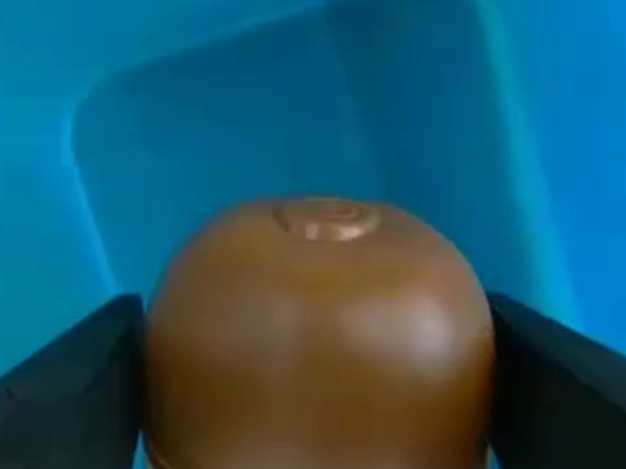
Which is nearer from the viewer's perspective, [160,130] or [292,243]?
[292,243]

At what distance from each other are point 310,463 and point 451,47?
11.3cm

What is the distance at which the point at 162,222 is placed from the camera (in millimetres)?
171

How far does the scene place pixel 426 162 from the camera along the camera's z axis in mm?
168

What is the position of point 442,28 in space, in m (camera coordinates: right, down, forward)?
(0.030, -0.049, 0.162)

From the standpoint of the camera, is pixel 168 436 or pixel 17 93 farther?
pixel 17 93

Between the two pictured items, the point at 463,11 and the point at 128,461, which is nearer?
the point at 128,461

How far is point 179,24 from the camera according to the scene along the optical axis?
15.2 cm

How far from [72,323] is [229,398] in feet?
0.279

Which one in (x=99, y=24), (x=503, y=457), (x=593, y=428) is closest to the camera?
(x=593, y=428)

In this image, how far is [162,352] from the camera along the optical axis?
88mm

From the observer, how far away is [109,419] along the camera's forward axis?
0.084 m

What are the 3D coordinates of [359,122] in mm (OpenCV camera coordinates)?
(11, -27, 166)

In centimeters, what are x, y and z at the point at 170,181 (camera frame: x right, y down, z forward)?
(-3.6, -1.4, 16.9)

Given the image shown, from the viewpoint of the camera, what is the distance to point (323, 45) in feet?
0.533

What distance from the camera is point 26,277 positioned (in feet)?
0.455

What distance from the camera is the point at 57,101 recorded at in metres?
0.160

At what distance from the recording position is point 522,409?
0.091 meters

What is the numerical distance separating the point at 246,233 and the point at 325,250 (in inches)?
0.43

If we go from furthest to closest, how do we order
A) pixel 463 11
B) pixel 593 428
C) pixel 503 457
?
pixel 463 11, pixel 503 457, pixel 593 428

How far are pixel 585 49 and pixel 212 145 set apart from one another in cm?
8.6

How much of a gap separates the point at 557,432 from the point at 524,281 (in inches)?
3.67
